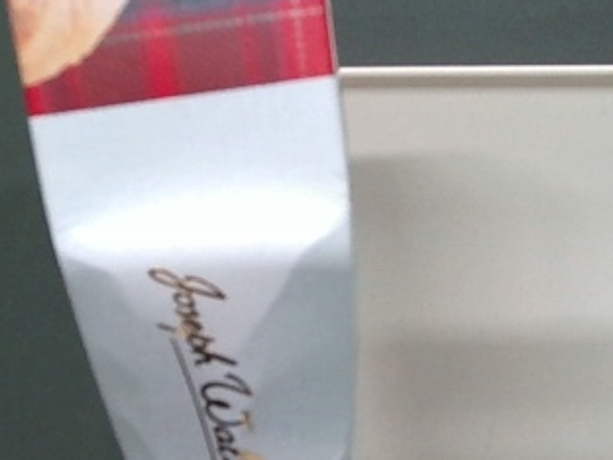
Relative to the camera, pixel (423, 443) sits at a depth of 304mm.
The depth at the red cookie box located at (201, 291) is 93mm.
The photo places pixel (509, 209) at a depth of 285mm.
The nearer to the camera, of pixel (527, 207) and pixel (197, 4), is pixel (197, 4).
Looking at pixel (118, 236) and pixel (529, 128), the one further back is pixel (529, 128).
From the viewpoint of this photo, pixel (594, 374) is 290mm away.
